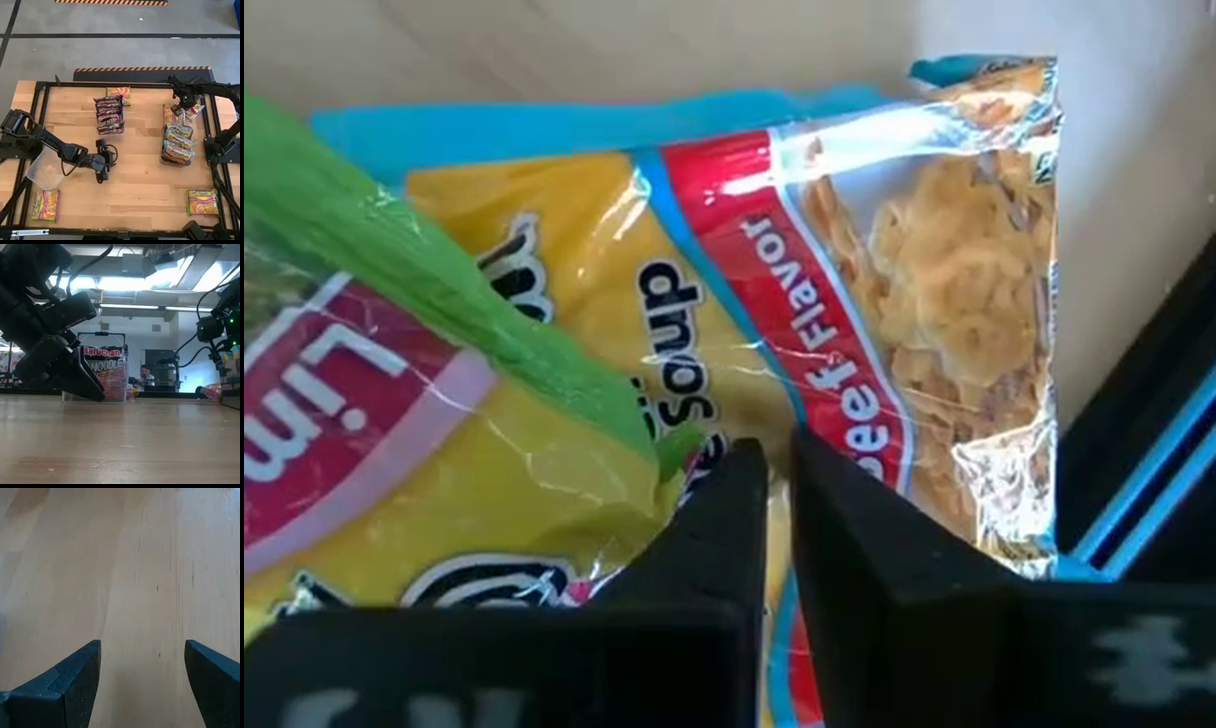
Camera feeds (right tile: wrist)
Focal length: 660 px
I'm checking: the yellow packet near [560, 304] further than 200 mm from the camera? no
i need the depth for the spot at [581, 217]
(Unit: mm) 95 mm, roughly.
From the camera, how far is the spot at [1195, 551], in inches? About 6.5 in from the camera.
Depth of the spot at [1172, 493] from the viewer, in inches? It's roughly 6.2 in from the lens.
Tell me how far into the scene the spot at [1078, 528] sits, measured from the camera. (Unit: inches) Depth: 6.0 in.
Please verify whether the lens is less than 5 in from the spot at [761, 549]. yes
